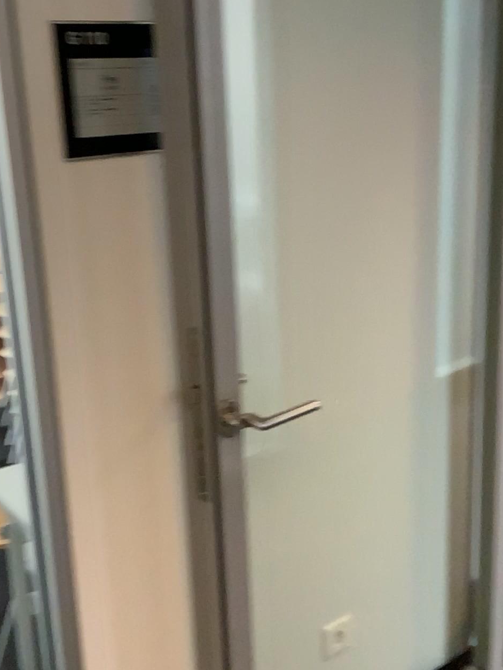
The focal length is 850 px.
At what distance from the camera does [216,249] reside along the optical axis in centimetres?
149

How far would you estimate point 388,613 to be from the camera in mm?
2210

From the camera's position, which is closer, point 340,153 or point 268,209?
point 268,209

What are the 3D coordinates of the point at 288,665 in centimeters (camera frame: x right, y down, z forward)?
(8, 75, 198)

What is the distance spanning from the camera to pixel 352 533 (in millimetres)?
2059

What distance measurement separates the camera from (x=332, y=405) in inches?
75.2

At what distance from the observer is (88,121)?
1372 millimetres

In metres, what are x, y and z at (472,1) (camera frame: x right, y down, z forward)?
(0.48, -0.73, 1.84)

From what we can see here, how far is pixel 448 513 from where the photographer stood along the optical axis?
216 centimetres

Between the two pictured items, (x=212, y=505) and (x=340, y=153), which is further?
(x=340, y=153)

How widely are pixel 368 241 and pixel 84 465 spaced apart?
787 millimetres

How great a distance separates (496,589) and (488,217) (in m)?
0.95

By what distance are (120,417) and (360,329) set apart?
64 cm

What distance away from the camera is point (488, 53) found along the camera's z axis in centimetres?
192

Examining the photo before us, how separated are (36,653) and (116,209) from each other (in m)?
1.35

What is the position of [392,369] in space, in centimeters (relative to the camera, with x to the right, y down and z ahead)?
(33, 8, 203)

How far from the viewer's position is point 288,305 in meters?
1.76

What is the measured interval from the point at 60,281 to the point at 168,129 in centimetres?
32

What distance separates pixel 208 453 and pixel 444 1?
1.08 metres

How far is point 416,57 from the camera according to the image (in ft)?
6.00
